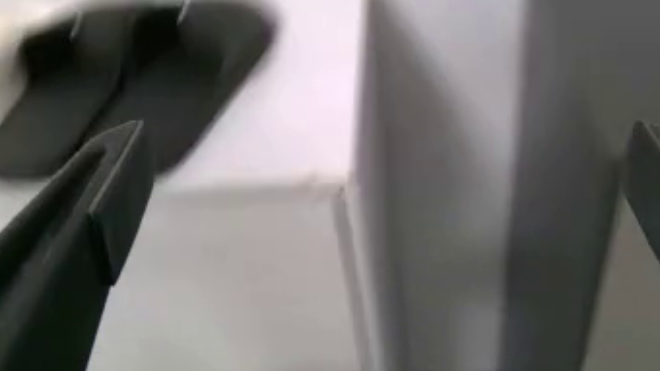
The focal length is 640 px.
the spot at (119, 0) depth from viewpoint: 547 millimetres
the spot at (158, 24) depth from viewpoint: 501 millimetres
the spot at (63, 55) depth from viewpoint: 514 millimetres
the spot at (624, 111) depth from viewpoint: 393 millimetres
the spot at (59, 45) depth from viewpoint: 513 millimetres
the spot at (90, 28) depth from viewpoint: 516 millimetres
